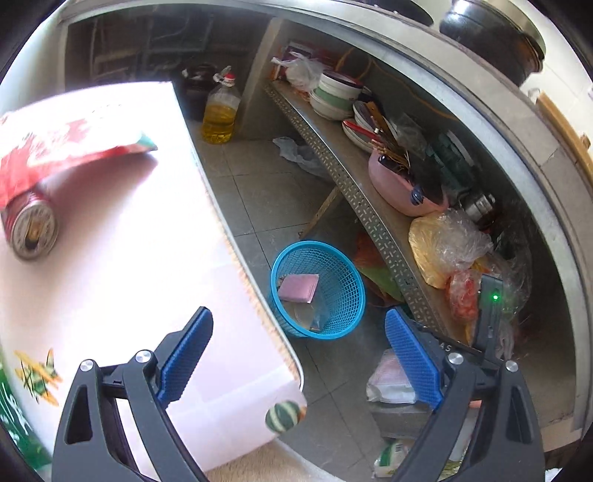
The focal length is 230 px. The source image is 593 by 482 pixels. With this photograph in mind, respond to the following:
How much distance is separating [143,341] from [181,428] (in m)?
0.068

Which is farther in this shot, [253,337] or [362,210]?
[362,210]

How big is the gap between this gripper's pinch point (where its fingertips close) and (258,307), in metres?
0.059

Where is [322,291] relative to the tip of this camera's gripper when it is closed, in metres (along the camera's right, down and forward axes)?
(0.079, 0.090, 0.539)

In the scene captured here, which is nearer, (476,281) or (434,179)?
(476,281)

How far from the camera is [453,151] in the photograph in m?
0.532

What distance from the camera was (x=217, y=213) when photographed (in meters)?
0.211

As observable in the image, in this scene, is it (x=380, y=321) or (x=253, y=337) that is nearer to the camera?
(x=253, y=337)

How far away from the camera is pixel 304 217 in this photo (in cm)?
90.7

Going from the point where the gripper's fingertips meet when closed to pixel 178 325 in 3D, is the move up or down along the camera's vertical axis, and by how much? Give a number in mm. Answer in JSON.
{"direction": "down", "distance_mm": 21}

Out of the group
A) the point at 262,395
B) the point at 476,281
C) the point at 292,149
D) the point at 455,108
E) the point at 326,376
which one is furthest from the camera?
the point at 292,149

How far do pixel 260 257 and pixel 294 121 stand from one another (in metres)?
0.471

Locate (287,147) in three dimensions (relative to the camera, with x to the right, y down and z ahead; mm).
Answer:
(-44, -511, 1062)

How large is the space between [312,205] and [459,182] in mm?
601

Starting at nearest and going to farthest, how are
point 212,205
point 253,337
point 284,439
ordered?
point 253,337, point 212,205, point 284,439

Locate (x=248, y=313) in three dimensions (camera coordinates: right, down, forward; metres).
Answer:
(-0.038, 0.051, 0.173)

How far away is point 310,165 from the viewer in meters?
1.022

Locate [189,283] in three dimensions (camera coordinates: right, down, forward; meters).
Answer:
(-0.085, 0.027, 0.166)

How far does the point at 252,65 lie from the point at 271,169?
52.8 cm

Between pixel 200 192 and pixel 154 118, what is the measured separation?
0.177 metres

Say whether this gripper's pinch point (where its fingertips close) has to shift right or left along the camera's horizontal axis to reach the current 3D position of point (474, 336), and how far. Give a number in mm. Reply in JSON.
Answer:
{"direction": "right", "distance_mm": 183}

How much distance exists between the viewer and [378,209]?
0.514 meters

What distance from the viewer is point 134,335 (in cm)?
12.6

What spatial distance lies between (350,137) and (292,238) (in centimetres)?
40.8

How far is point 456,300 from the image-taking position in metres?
0.392

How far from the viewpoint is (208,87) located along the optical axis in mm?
794

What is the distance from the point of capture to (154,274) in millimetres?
157
